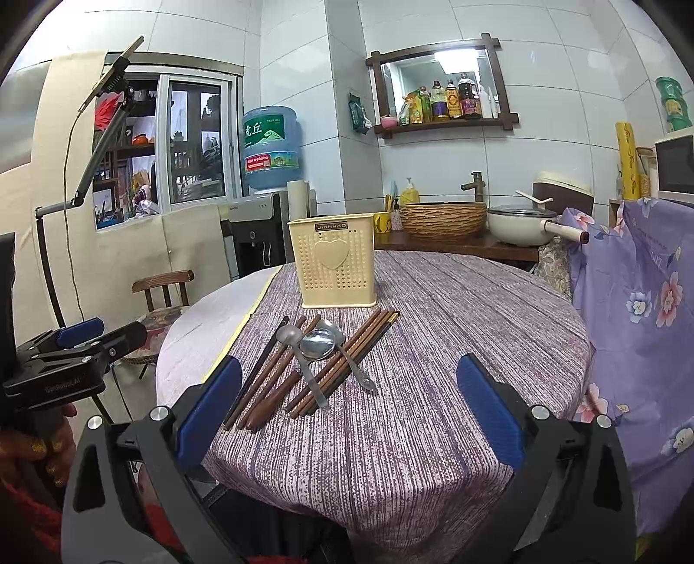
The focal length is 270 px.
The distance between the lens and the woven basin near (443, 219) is 921 mm.
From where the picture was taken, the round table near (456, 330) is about 346 mm away.
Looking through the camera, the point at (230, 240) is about 1201 mm away.
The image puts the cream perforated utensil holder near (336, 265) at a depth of 440 mm.
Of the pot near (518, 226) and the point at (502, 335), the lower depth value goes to the point at (502, 335).
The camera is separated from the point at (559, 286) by 683 mm.
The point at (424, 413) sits 211 mm from the camera.
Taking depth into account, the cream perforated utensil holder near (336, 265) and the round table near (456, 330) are 215 mm apart.
